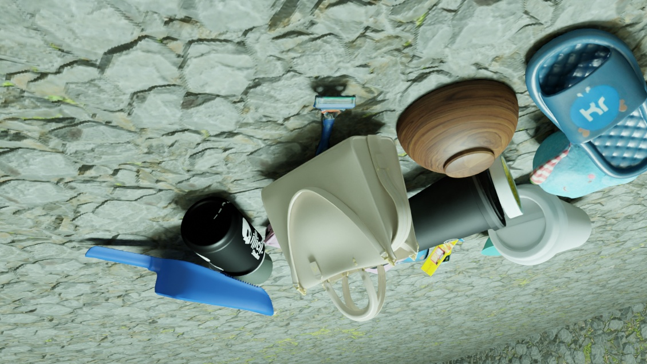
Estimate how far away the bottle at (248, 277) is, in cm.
88.5
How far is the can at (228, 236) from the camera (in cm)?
75.0
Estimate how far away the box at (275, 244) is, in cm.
85.3
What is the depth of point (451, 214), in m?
0.71
